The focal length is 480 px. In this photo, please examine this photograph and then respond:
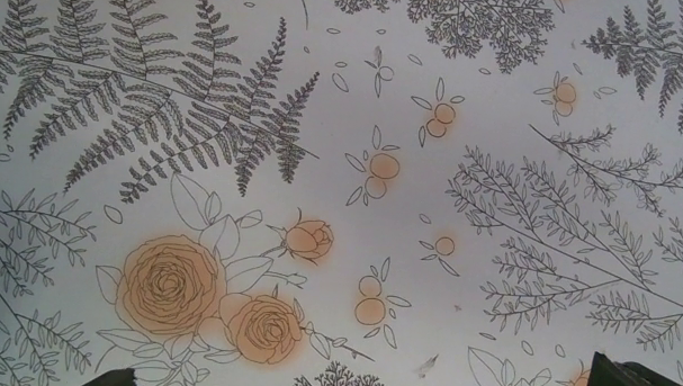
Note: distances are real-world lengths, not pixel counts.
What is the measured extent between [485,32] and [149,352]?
200 millimetres

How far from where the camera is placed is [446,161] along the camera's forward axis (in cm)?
21.3

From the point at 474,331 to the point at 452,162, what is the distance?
7.4 cm

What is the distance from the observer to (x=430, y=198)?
209mm

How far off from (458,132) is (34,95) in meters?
0.174

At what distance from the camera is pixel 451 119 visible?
217 millimetres

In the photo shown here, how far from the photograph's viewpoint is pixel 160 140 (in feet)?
0.657

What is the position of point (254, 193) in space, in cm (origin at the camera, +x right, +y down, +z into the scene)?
(-3.5, 0.0, 20.1)

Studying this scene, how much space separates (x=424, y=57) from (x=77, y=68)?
0.145m

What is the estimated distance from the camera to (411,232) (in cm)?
20.5

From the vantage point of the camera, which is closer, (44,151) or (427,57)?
(44,151)

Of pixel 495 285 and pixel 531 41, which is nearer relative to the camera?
pixel 495 285

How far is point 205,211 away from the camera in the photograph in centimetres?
19.7

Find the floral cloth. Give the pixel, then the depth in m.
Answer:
(394, 174), 0.209 m

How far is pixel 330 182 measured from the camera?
20.5 cm

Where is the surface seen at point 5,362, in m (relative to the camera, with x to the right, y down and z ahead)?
(-0.124, 0.063, 0.179)

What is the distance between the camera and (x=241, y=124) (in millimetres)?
205
